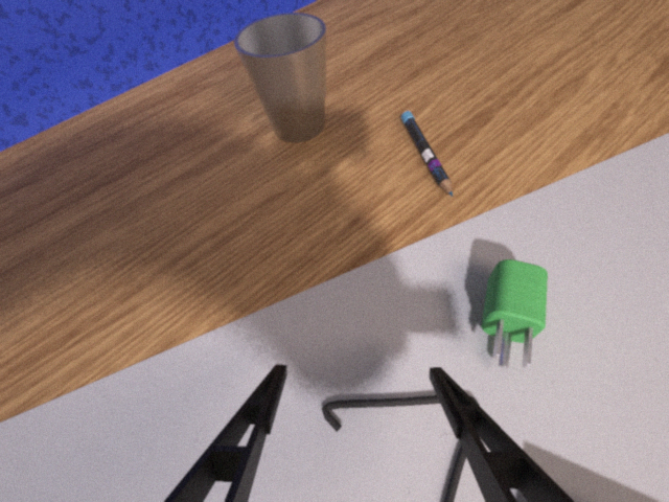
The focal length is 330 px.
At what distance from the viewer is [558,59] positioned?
318 millimetres

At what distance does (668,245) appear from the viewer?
19.8cm

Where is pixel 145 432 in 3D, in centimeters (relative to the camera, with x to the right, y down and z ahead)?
(-9.5, 9.2, 16.9)

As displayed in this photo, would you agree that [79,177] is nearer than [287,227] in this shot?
No

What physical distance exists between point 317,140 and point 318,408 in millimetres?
209

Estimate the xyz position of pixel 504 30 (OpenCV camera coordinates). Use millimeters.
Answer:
(181, -234, 357)

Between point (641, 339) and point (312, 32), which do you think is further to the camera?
point (312, 32)

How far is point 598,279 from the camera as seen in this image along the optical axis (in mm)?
191

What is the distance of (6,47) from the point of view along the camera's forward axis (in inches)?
13.21

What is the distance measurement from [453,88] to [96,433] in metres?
0.36

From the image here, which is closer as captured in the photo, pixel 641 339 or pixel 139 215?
pixel 641 339

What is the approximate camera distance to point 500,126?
0.27 m

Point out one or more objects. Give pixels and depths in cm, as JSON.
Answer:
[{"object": "pencil", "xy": [428, 153], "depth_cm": 25.0}, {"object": "charger", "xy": [514, 307], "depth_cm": 15.6}, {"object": "cup", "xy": [289, 73], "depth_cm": 23.0}]

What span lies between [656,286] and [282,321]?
0.689ft

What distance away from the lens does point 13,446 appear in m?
0.17

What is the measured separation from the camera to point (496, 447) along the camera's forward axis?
4.13 inches

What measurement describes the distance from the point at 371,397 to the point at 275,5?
1.796ft

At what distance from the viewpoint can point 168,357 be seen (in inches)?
7.48
